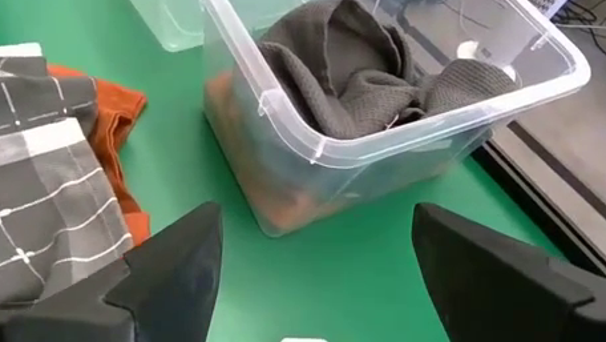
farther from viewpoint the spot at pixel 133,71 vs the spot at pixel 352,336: the spot at pixel 133,71
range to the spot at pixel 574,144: 1921 mm
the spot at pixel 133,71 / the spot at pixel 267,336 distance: 258 mm
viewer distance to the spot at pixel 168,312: 72 mm
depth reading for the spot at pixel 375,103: 309 mm
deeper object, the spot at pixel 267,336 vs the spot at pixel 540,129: the spot at pixel 540,129
